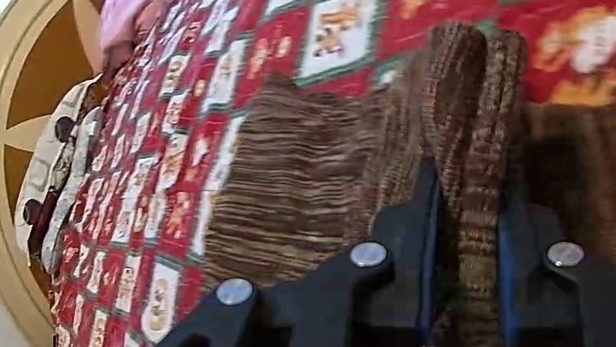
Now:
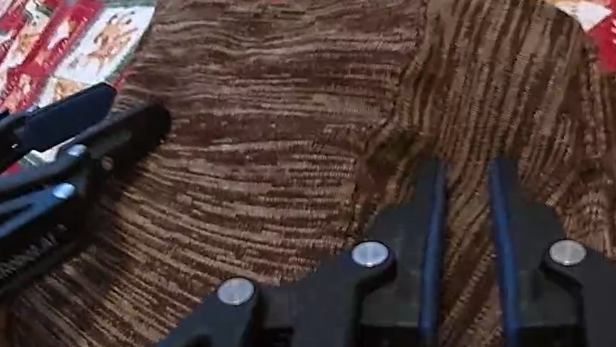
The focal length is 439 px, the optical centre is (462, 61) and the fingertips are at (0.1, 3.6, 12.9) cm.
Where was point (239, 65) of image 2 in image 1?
[316, 171]
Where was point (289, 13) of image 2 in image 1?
[347, 121]
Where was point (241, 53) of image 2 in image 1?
[317, 161]
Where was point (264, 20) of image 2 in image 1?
[331, 129]
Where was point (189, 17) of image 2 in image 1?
[271, 130]
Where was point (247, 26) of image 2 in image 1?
[318, 135]
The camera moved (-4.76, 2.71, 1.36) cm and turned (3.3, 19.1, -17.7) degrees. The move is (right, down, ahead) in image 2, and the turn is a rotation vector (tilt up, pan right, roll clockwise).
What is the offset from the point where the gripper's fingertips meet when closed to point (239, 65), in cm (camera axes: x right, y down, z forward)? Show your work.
In image 1: (316, 171)
Lens distortion: too large to triangulate
Estimated depth: about 13.5 cm
Right of the camera: about -7.6 cm
Down from the camera: about 0.1 cm
From the fingertips = (right, down, depth) - fingertips = (-7.6, 0.1, 13.5) - (0.1, 3.6, 12.9) = (-7.7, -3.5, 0.6) cm
Between the fingers? no
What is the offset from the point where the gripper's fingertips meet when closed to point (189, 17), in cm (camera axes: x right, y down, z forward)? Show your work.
In image 1: (271, 130)
Lens distortion: too large to triangulate
Estimated depth: about 14.7 cm
Right of the camera: about -10.7 cm
Down from the camera: about -1.7 cm
From the fingertips = (right, down, depth) - fingertips = (-10.7, -1.7, 14.7) - (0.1, 3.6, 12.9) = (-10.8, -5.3, 1.8) cm
Between the fingers? no
